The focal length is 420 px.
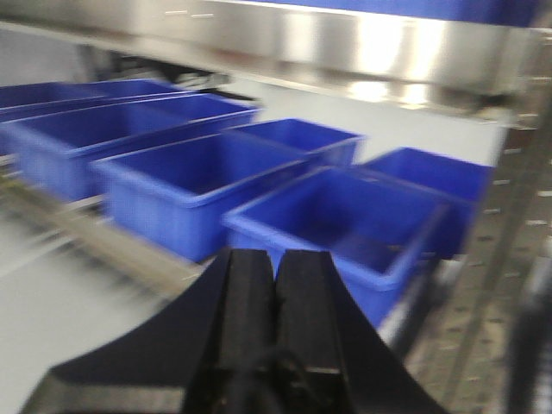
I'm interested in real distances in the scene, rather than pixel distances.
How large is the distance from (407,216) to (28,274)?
45.39 inches

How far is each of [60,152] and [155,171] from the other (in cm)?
24.9

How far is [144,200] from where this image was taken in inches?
40.80

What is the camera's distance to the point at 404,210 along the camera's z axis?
105.9 cm

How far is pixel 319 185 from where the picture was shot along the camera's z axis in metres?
1.16

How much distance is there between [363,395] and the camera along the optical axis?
0.07 metres

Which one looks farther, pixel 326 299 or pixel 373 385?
pixel 326 299

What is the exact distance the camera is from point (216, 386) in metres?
0.08

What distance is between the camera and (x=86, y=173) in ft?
3.98

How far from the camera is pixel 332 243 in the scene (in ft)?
4.27

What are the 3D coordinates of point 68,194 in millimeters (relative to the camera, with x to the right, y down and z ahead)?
(-592, 18, 1291)

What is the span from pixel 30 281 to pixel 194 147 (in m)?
0.67

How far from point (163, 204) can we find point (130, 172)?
0.363 feet

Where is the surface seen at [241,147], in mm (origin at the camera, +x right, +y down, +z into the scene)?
(-68, -120, 1228)

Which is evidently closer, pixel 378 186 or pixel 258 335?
pixel 258 335

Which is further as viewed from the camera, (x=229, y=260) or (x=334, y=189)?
(x=334, y=189)

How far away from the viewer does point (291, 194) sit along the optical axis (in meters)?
1.17

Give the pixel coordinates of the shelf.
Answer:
(361,42)
